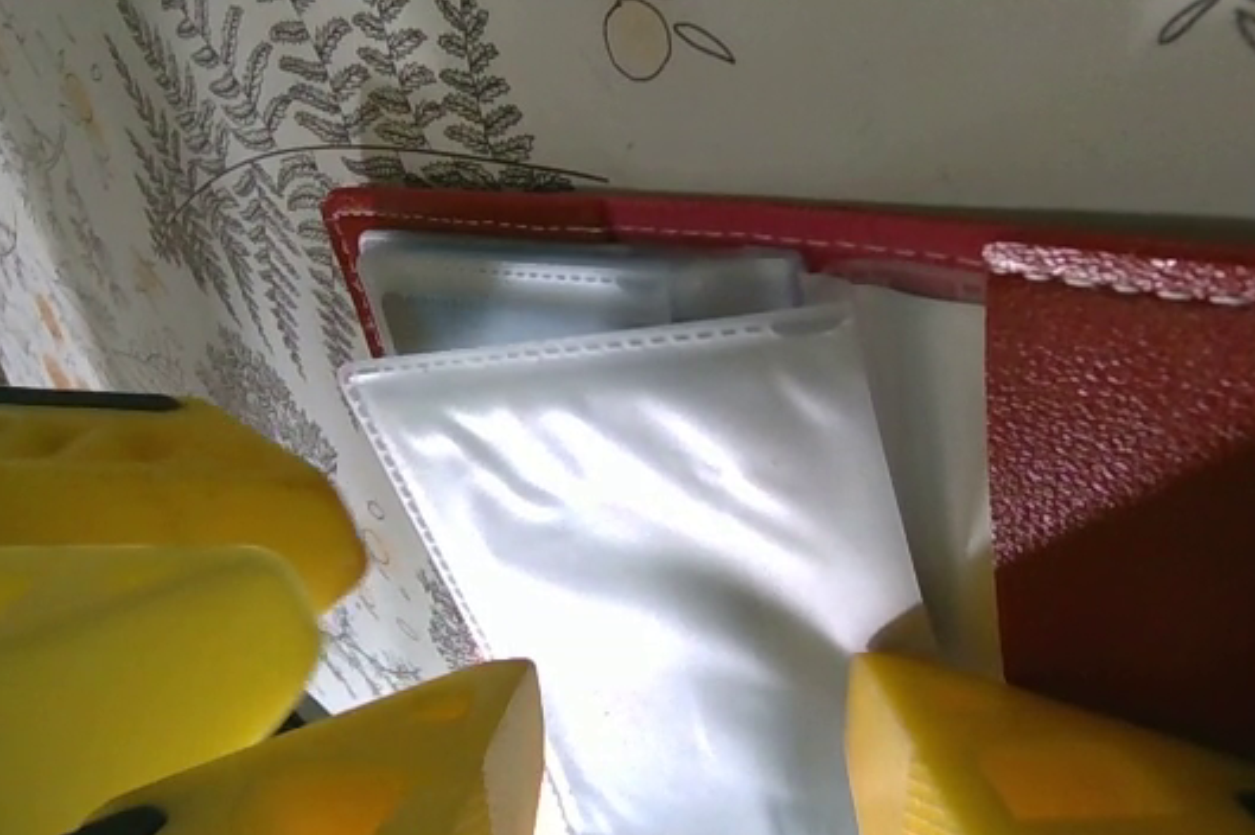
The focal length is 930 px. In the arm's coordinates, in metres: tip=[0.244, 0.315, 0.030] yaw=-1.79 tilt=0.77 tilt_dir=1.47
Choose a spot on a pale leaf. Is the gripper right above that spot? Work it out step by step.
Pale leaf: pixel (679, 589)
Spot straight below the gripper: (754, 649)
Gap right in the image: about -0.010 m
Gap up in the image: about 0.004 m
Image right, in the arm's axes = (cos(yaw), sin(yaw)) = (cos(-1.79), sin(-1.79)) = (-0.217, -0.976)
Image up, in the arm's axes = (-sin(yaw), cos(yaw)) = (0.976, -0.217)
Move = gap right * image right + gap up * image up = -0.010 * (-0.217, -0.976) + 0.004 * (0.976, -0.217) = (0.006, 0.009) m
Goal = tip + move = (0.244, 0.315) + (0.006, 0.009) = (0.250, 0.324) m
Length of the move = sqrt(0.006^2 + 0.009^2) = 0.011 m
Lined up (within 0.02 m)? 0.011 < 0.02, so yes
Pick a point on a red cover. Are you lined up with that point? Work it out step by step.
Red cover: pixel (1199, 492)
Spot straight below the gripper: (754, 649)
Gap right in the image: about 0.034 m
Gap up in the image: about 0.037 m
Image right, in the arm's axes = (cos(yaw), sin(yaw)) = (cos(-1.79), sin(-1.79)) = (-0.217, -0.976)
Image up, in the arm's axes = (-sin(yaw), cos(yaw)) = (0.976, -0.217)
Move = gap right * image right + gap up * image up = 0.034 * (-0.217, -0.976) + 0.037 * (0.976, -0.217) = (0.029, -0.041) m
Goal = tip + move = (0.244, 0.315) + (0.029, -0.041) = (0.273, 0.274) m
Length of the move = sqrt(0.029^2 + (-0.041)^2) = 0.050 m
Lined up (within 0.02 m)? 0.050 >= 0.02, so no
